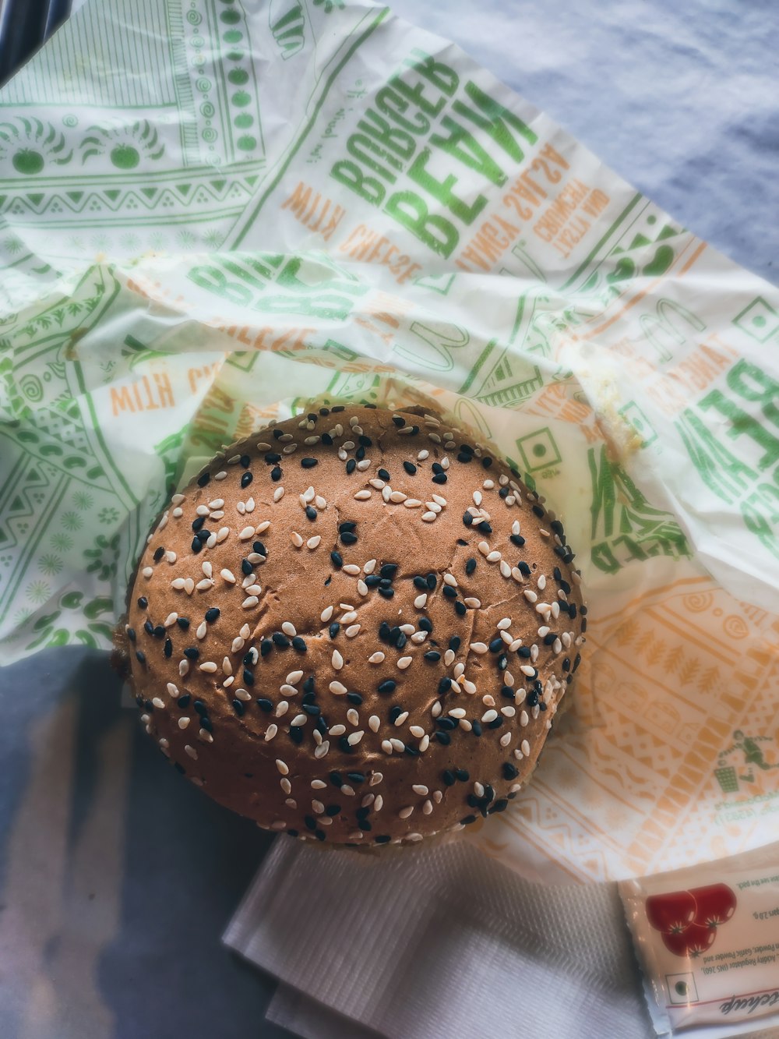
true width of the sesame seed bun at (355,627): 102 mm
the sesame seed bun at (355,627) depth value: 264 mm
